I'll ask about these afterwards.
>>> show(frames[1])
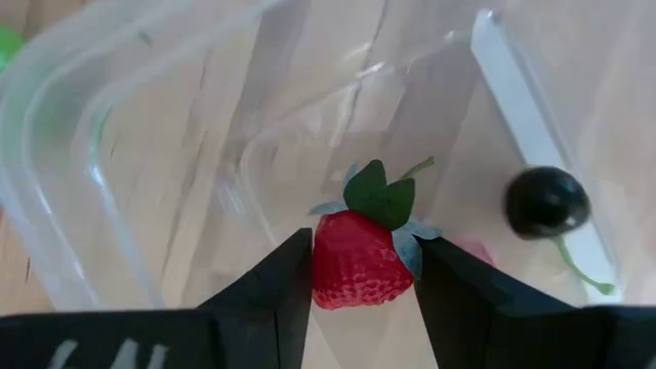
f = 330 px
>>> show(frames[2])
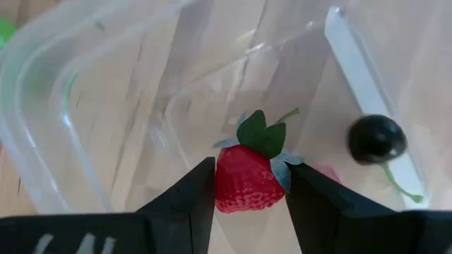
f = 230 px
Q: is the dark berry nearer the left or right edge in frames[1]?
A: right
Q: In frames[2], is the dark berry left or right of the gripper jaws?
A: right
